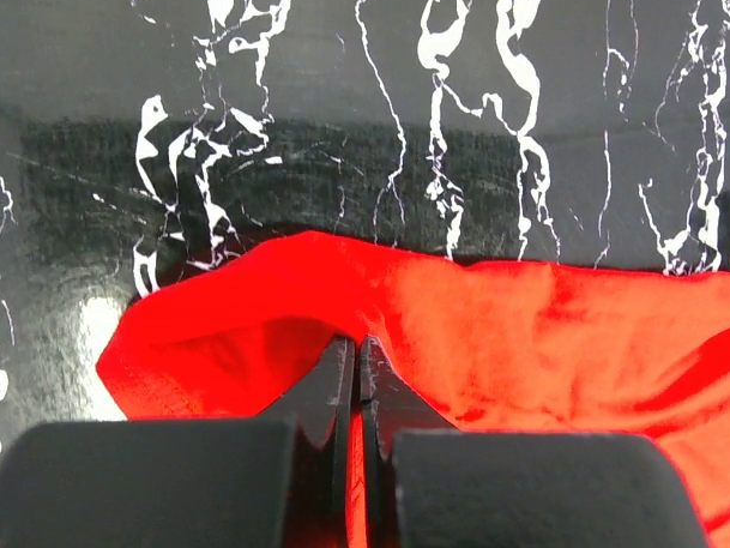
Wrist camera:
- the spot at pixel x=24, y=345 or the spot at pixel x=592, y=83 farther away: The spot at pixel x=592, y=83
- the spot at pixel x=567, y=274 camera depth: 23.3 centimetres
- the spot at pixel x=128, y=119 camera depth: 16.1 centimetres
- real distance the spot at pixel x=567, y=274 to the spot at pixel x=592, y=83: 9.5 centimetres
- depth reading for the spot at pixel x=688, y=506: 3.0 centimetres
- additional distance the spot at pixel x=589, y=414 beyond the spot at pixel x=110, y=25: 8.7 centimetres
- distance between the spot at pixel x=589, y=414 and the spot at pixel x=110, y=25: 27.0 centimetres
